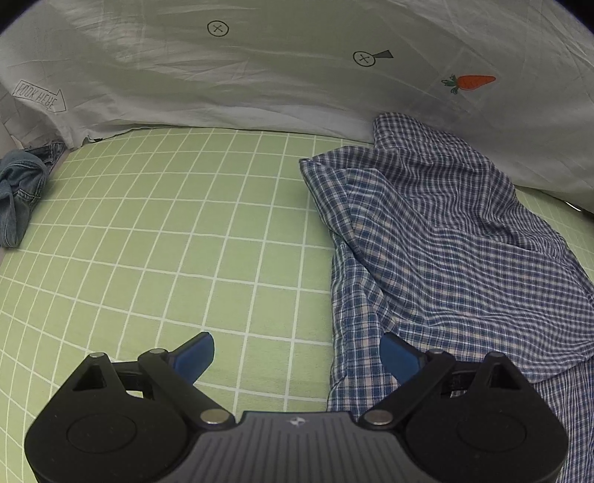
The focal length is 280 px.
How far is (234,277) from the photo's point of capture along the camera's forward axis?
0.746 feet

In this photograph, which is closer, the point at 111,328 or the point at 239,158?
the point at 111,328

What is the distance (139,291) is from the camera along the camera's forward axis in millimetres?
213

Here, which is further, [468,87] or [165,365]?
[468,87]

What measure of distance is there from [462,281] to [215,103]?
38.0cm

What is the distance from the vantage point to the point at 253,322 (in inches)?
8.24

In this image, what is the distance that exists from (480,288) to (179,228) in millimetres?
296

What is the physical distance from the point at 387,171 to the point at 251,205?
14.9cm

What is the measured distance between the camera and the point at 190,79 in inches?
11.68

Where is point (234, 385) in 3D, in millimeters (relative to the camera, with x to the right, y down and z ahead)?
(-48, 88, 183)

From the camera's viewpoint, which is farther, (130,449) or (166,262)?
(166,262)

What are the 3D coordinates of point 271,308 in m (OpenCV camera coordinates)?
(-0.023, 0.035, 0.217)

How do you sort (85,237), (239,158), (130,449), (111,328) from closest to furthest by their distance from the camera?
1. (130,449)
2. (111,328)
3. (85,237)
4. (239,158)

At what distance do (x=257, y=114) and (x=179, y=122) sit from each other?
0.12 m

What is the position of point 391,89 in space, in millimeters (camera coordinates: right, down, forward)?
(116, -225, 290)

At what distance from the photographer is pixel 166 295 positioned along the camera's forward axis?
0.701 feet

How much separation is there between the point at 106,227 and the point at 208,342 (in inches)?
8.92

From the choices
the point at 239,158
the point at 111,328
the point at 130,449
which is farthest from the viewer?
the point at 239,158

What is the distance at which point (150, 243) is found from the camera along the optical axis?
238mm

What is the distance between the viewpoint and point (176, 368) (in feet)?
0.28

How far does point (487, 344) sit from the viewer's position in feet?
0.62

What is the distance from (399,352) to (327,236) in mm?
164

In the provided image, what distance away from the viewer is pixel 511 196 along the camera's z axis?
0.892 feet
